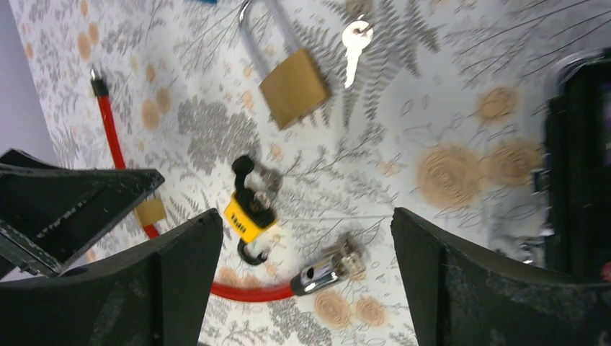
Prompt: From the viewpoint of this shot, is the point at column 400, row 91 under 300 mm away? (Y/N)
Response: Y

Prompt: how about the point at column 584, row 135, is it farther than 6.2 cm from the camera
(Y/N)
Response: Y

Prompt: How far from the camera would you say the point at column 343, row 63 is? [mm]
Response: 242 mm

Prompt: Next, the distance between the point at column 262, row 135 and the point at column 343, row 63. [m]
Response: 0.106 m

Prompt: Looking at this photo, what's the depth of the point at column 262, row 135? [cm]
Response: 30.4 cm

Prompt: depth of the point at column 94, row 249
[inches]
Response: 24.5 in

